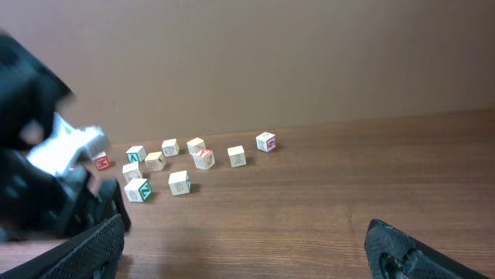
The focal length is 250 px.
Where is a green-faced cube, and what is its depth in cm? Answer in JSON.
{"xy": [138, 188], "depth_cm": 42.4}
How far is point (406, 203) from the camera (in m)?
0.335
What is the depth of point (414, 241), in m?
0.073
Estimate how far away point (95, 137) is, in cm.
29.6
